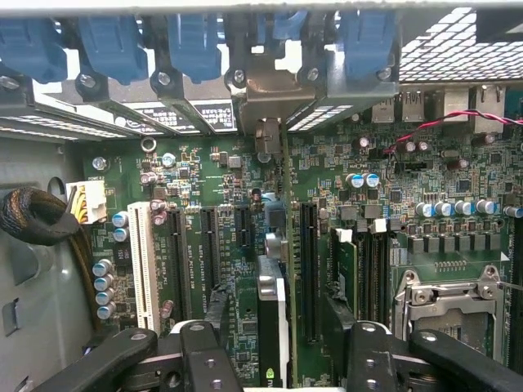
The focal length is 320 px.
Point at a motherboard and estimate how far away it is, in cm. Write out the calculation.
Position in the image: (402, 230)
Edges: (100, 274), (513, 237)
Size in the image = √((513 - 100)² + (274 - 237)²) = 415 px
True size ≈ 26.8 cm
Depth = focal length · true size / size in the image = 320 · 26.8 / 415 = 20.7 cm
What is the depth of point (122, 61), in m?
0.076
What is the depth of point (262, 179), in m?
0.201
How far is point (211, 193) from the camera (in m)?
0.200
